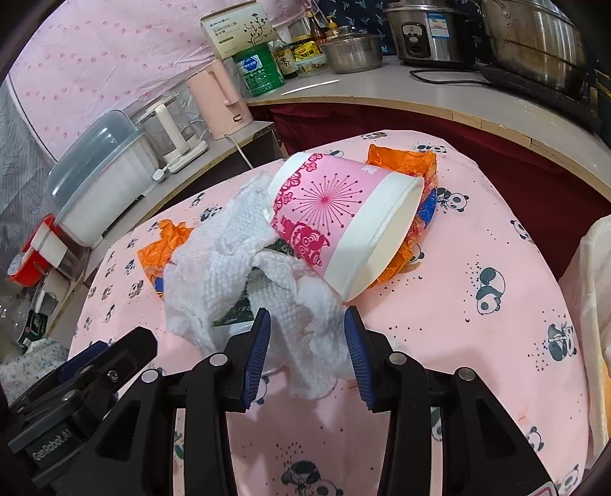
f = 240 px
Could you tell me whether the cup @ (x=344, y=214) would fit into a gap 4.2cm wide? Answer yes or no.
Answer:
no
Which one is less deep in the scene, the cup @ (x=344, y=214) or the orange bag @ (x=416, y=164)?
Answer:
cup
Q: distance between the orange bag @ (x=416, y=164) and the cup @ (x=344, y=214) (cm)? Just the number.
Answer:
10.9
